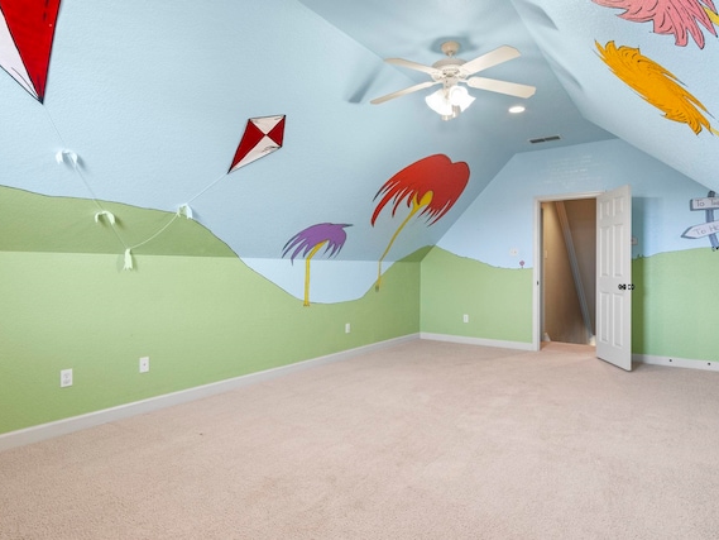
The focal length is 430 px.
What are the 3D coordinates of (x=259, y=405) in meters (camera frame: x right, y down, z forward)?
(-0.75, 1.03, 3.31)

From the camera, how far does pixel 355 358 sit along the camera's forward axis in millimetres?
4997

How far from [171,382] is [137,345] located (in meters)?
0.41

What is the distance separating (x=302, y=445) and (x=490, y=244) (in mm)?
4064

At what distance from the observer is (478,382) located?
12.8 feet

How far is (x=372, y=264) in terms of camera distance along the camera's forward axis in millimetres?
5435

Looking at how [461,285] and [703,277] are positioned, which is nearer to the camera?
[703,277]

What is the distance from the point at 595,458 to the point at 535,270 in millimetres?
3363

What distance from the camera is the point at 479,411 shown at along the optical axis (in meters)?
3.13

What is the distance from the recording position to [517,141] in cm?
495

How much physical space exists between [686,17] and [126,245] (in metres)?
3.17

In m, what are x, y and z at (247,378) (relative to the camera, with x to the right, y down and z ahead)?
(-0.99, 0.96, 3.86)

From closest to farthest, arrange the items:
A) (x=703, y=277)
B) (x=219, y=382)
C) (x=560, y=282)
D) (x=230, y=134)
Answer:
1. (x=230, y=134)
2. (x=219, y=382)
3. (x=703, y=277)
4. (x=560, y=282)

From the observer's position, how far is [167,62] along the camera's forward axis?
2174 millimetres

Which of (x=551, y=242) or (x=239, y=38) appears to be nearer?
(x=239, y=38)

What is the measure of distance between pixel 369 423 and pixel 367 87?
2343 millimetres

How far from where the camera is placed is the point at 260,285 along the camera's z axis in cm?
403

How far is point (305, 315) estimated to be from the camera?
4.49m

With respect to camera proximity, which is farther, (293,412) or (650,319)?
(650,319)

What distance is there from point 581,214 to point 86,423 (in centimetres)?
717

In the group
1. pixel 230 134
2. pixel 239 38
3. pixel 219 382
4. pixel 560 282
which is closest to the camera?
pixel 239 38

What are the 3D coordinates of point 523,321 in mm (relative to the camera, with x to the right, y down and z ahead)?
(2115, 666, 5467)

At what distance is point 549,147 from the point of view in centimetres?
522
